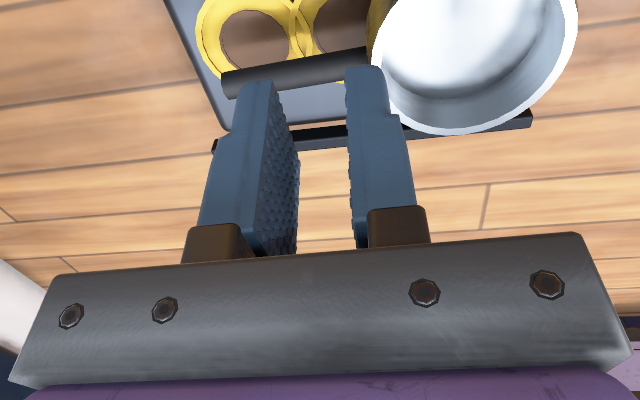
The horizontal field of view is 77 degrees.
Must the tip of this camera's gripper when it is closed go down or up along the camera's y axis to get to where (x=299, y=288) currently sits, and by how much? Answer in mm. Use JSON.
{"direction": "down", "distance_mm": 40}

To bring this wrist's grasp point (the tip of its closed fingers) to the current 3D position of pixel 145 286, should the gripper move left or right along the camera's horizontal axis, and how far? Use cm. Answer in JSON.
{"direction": "left", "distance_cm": 3.1}

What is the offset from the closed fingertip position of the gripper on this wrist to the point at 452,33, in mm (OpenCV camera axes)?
(79, -74, 111)

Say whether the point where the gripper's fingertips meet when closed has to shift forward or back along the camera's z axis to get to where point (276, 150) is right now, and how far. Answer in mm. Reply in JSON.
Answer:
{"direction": "back", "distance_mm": 19}

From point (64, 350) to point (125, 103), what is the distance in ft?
1.11

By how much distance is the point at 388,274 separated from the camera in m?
0.07

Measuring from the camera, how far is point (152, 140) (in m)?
0.39

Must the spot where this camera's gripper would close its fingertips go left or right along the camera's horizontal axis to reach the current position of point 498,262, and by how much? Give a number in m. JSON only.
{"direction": "right", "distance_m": 0.028}

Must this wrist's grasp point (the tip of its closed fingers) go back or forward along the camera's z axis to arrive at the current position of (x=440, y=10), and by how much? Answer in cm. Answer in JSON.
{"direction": "forward", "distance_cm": 10.1}

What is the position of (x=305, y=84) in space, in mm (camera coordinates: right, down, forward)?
(-9, -71, 246)

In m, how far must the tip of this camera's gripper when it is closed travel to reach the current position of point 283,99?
0.19

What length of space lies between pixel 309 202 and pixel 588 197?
295 mm

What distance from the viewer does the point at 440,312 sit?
0.06 metres

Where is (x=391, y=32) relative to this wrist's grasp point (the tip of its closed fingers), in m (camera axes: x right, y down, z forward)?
(0.043, -0.075, 0.113)

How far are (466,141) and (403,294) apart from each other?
0.34 metres

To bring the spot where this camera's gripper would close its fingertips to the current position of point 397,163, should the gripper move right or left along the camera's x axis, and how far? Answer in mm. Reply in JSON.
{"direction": "right", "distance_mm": 17}

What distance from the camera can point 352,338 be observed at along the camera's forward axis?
0.06m

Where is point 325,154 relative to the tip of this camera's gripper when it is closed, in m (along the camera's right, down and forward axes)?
(0.005, -0.020, 0.266)

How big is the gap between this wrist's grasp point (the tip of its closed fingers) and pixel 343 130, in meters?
0.19

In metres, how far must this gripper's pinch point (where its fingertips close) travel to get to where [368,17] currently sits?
0.14
